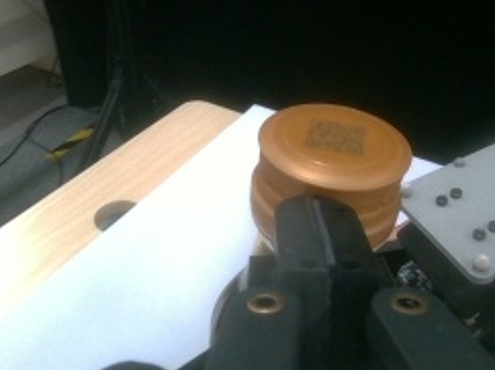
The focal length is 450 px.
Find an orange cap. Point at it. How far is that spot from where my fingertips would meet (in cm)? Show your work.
Where the fingertips would meet: at (305, 234), depth ≈ 11.4 cm
Orange cap: at (336, 154), depth ≈ 10.5 cm
Forward = object depth − fingertip depth = 10.5 − 11.4 = -0.9 cm
Right of the fingertips ≈ 0.7 cm
Down from the fingertips ≈ -1.9 cm
Straight-line distance = √(forward² + right² + down²) = √((-0.9)² + 0.7² + (-1.9)²) = 2.2 cm
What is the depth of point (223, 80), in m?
1.189
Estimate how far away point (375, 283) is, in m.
0.076
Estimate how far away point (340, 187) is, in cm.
9.1
